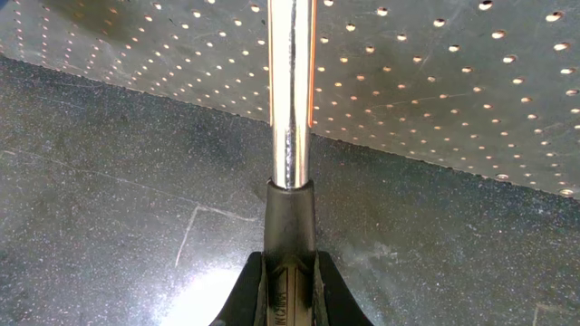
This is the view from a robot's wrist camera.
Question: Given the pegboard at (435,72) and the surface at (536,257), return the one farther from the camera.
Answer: The surface at (536,257)

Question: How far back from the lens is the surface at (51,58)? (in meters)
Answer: 0.300 m

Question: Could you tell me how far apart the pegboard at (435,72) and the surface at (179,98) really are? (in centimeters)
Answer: 23.7 cm

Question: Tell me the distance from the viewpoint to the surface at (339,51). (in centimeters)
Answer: 16.8 cm

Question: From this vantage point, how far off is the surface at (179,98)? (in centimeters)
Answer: 30.1 cm

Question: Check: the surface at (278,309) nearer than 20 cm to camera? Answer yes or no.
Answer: Yes

